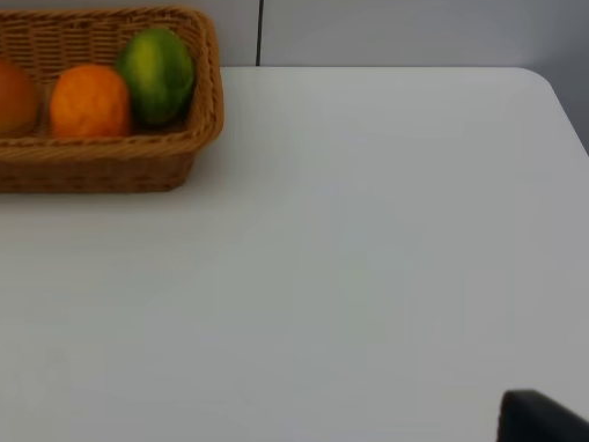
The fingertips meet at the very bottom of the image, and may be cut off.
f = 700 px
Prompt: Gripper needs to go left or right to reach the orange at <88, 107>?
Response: left

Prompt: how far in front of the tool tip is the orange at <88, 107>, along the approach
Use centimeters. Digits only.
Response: 39.7

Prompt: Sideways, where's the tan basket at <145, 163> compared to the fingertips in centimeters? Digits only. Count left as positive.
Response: +5.5

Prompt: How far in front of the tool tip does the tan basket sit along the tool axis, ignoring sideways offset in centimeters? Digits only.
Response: 38.9

